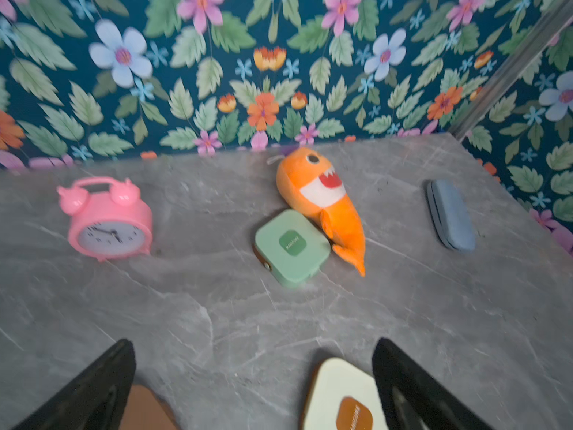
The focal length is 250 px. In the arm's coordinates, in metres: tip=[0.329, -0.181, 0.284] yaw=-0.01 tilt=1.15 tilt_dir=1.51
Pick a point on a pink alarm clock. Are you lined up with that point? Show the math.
Pink alarm clock: at (108, 219)
Where the gripper would land, going straight down: (233, 400)
Error right in the picture ≈ -0.175 m
Error up in the picture ≈ 0.171 m
Picture right, in the arm's axes = (cos(yaw), sin(yaw)) = (cos(-0.01), sin(-0.01)) = (1.000, -0.010)
Picture up, in the arm's axes = (-sin(yaw), cos(yaw)) = (0.010, 1.000)
Move = error right × picture right + error up × picture up = -0.175 × (1.000, -0.010) + 0.171 × (0.010, 1.000) = (-0.173, 0.173) m
New position = tip + move = (0.329, -0.181) + (-0.173, 0.173) = (0.156, -0.008) m
Length of the move = √((-0.173)² + 0.173²) = 0.245 m
Lined up (within 0.02 m)? 0.245 ≥ 0.02, so no
